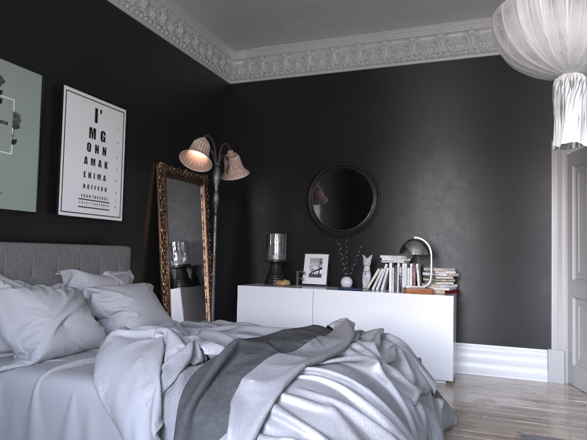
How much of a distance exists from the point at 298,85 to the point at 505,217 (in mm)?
2968

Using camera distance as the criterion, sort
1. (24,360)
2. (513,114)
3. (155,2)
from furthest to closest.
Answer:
(513,114) > (155,2) > (24,360)

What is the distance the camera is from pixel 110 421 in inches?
101

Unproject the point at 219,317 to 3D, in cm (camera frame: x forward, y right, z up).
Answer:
(658, -96, -113)

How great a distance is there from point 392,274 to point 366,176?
124cm

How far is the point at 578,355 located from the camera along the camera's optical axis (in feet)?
16.5

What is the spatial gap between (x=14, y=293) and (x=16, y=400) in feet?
2.22

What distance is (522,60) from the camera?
8.85 feet

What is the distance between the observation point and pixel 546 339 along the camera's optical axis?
5322mm

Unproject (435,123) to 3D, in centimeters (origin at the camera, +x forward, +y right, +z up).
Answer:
(584, 163, 123)

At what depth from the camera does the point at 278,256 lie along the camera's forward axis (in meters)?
6.15

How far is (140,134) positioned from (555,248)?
4.42m

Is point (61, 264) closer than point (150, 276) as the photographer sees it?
Yes

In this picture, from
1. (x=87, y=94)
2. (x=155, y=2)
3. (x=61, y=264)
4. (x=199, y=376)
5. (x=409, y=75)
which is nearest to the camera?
(x=199, y=376)

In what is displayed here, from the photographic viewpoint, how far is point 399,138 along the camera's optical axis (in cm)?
598

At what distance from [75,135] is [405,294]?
11.3ft

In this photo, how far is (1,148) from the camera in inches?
140

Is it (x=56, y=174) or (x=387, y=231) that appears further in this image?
(x=387, y=231)

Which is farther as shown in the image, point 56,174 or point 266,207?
point 266,207

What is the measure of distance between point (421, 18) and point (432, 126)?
3.91 feet

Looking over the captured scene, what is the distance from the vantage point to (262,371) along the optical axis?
2.44 meters

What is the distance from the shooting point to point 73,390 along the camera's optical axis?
8.74 feet

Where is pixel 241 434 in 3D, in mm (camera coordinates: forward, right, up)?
(2101, -217, -845)
